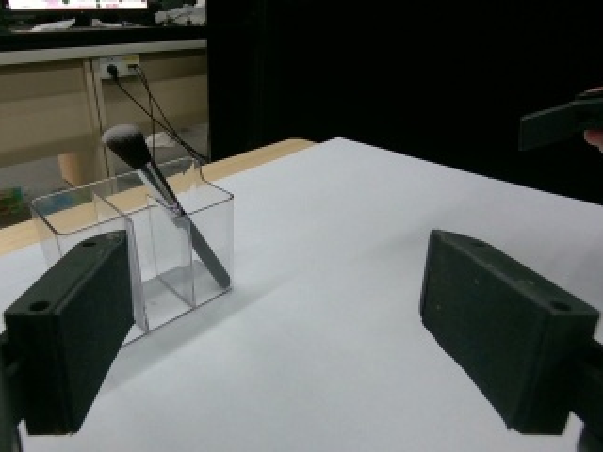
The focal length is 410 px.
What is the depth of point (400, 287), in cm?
35.2
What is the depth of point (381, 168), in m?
0.593
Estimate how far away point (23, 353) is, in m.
0.066
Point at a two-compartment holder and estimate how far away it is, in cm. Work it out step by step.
Location: (108, 206)
Opposite edges: (123, 174), (164, 323)
Span in pixels = √((164 − 123)² + (323 − 174)²) = 155 px
Real span ≈ 11.5 cm
Distance = focal length × real span / span in pixels = 410 × 11.5 / 155 = 30.4 cm
